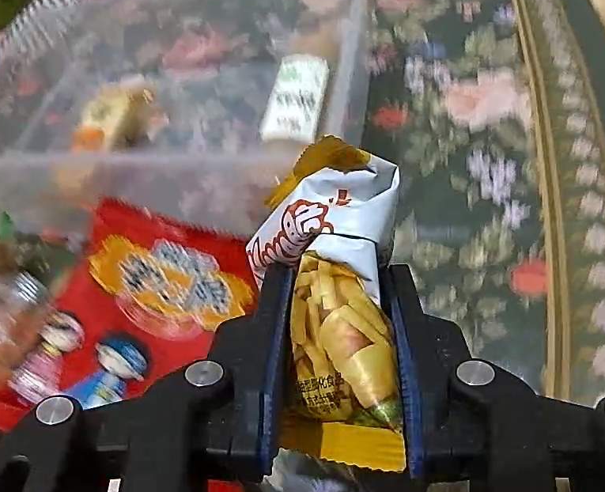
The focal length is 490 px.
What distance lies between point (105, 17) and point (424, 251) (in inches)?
10.54

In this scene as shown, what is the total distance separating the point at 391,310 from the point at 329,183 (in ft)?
0.114

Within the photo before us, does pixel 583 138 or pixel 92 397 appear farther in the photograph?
pixel 583 138

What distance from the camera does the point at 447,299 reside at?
0.189 m

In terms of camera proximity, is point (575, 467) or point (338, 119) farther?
point (338, 119)

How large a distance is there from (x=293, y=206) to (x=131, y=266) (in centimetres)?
9.5

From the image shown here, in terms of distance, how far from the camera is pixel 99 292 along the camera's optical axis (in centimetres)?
17.3

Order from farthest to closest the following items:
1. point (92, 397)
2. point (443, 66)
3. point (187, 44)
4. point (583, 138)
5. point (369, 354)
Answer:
1. point (187, 44)
2. point (443, 66)
3. point (583, 138)
4. point (92, 397)
5. point (369, 354)

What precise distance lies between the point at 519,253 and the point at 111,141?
229mm

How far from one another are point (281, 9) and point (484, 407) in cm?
26.9

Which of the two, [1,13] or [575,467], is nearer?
[575,467]

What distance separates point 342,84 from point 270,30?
5.45 inches

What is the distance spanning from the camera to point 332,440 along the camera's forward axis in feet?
0.299

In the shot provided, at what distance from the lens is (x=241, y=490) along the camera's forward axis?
165 millimetres

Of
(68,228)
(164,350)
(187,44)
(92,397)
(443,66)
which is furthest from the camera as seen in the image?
(187,44)

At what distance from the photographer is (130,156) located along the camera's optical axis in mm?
184

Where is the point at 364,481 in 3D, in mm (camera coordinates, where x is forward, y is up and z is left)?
(157, -84, -20)

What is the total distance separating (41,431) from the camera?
2.65 inches

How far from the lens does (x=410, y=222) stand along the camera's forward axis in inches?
8.63

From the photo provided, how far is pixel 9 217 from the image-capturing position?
9.26 inches

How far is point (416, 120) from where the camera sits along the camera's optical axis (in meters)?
0.256

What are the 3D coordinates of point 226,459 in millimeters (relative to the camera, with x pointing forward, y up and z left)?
(72, -34, 12)

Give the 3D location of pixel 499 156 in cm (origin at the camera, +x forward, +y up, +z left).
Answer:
(22.4, 4.2, -9.7)
